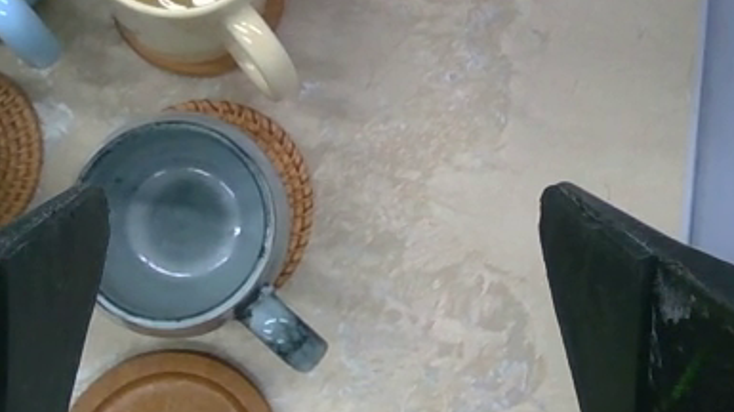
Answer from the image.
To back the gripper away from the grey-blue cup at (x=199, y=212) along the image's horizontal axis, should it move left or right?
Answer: right
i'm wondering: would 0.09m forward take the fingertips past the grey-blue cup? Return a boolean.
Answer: False
